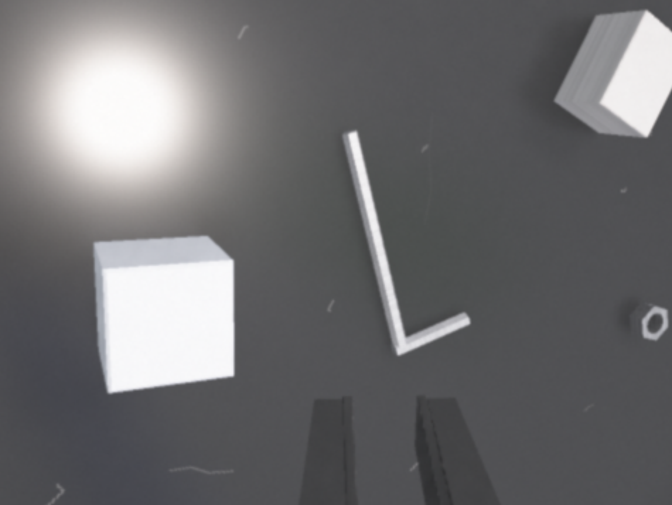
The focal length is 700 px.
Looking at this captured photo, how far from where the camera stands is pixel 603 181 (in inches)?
10.18

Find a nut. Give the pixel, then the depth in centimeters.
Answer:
(654, 321), 28.2 centimeters

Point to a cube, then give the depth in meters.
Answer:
(163,311), 0.173 meters

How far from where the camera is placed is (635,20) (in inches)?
8.75

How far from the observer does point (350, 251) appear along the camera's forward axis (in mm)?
225

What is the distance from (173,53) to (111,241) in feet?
0.18

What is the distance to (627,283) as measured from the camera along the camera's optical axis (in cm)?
27.5

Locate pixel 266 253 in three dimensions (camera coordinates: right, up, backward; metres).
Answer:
(-0.021, 0.000, -0.214)

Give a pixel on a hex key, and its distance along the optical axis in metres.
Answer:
(382, 262), 0.225 metres

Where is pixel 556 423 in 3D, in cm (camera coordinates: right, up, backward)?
(8.8, -6.8, -27.7)

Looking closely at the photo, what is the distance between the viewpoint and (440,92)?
0.735ft

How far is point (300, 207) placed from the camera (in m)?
0.21

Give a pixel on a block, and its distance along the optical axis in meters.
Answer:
(623, 74), 0.222 meters

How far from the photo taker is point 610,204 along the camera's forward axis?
0.861ft

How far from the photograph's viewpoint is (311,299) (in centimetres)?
22.3
